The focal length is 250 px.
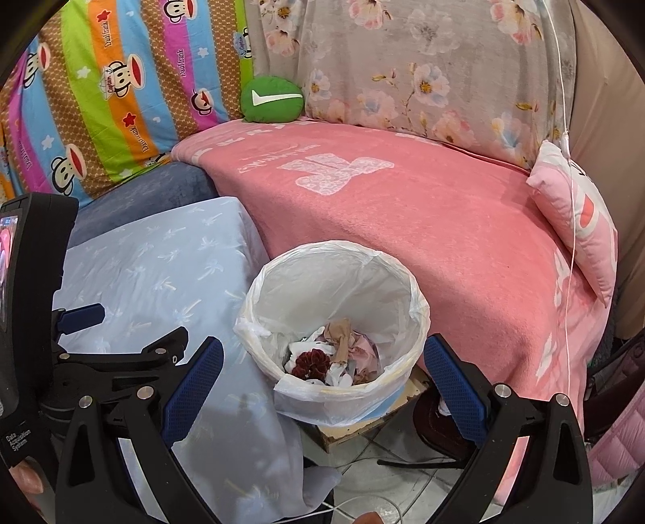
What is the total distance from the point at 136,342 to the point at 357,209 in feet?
1.43

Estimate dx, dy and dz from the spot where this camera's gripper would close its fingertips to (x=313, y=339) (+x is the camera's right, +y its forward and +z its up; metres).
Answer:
(-0.023, 0.376, -0.106)

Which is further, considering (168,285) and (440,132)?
(440,132)

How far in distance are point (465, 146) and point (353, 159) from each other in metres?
0.48

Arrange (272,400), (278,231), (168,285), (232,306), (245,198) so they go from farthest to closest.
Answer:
(245,198), (278,231), (168,285), (232,306), (272,400)

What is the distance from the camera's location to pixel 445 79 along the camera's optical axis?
23.88 inches

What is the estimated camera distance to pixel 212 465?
0.585 ft

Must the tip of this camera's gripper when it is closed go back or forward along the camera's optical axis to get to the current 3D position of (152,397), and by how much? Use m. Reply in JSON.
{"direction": "back", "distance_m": 0.068}

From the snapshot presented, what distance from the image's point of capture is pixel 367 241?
0.41 meters

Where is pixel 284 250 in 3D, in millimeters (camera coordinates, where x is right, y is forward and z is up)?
(-95, 595, 50)

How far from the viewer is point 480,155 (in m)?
0.71

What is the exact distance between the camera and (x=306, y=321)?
49.7 cm

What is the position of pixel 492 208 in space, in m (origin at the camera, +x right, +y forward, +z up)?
(0.367, 0.444, 0.136)

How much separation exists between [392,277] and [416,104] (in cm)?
80.0

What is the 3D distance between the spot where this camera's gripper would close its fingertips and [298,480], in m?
0.19

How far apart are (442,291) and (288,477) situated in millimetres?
314

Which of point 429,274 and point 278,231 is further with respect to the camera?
point 278,231

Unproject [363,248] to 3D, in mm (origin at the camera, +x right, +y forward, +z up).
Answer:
(63, 398, 36)

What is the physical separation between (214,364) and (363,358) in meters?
0.40

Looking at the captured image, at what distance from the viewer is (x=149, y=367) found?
0.10 m

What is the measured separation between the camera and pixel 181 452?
0.18m

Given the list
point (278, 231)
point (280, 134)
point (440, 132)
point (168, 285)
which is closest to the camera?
point (168, 285)

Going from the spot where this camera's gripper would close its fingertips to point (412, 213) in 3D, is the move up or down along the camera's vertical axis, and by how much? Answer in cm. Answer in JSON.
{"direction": "up", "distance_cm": 14.4}

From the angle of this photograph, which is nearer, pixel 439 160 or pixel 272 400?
pixel 272 400

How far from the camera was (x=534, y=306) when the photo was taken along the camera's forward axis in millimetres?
271

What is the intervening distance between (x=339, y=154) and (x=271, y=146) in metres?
0.26

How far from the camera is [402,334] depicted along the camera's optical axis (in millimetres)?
361
